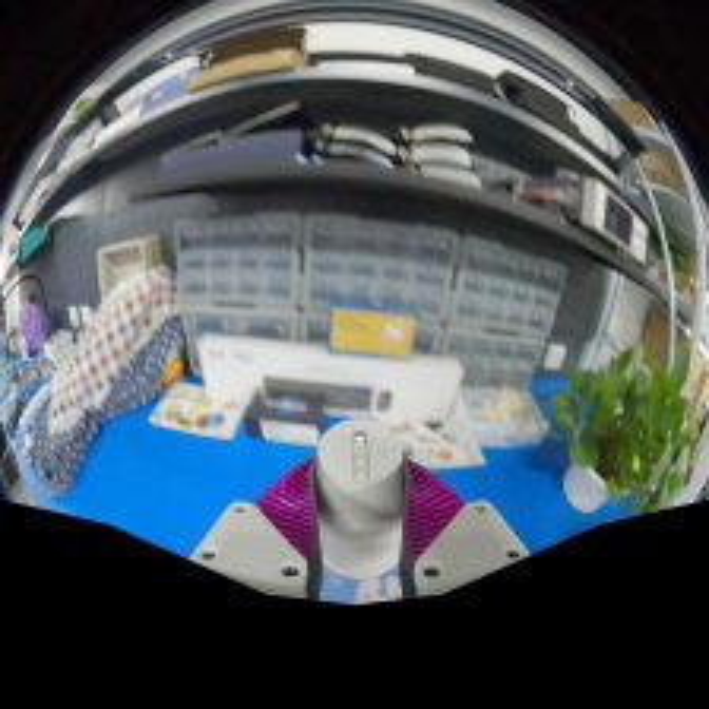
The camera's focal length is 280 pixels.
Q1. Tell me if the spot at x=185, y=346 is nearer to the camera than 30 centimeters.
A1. No

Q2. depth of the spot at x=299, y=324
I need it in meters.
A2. About 0.54 meters

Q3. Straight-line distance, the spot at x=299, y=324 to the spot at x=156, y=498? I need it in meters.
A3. About 0.43 meters

